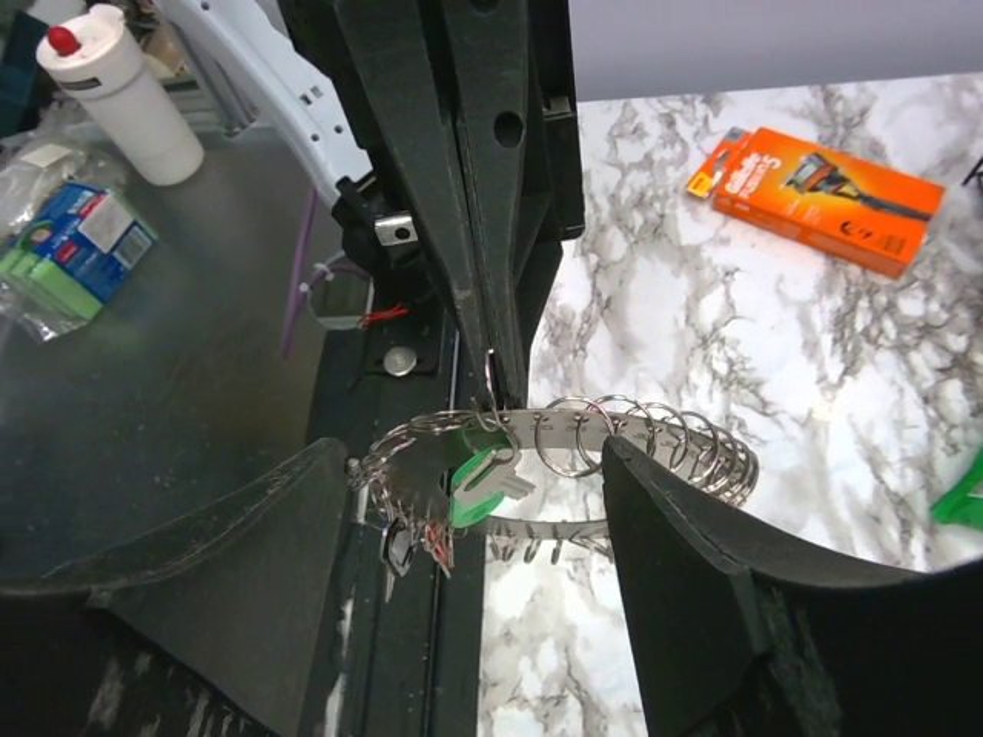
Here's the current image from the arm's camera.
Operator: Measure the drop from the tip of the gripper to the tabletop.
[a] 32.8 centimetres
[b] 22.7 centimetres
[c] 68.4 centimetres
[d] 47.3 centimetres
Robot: [a]
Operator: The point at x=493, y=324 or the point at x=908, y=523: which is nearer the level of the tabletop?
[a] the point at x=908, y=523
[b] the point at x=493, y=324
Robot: [a]
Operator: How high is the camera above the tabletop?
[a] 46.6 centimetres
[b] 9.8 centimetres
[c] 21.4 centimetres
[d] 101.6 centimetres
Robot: [a]
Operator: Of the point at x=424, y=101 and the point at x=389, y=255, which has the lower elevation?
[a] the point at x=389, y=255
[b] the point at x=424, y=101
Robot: [a]
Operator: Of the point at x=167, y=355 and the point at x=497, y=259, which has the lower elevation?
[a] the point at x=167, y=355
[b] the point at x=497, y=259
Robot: [a]
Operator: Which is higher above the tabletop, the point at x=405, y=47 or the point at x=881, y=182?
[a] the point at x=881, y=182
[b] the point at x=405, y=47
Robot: [b]
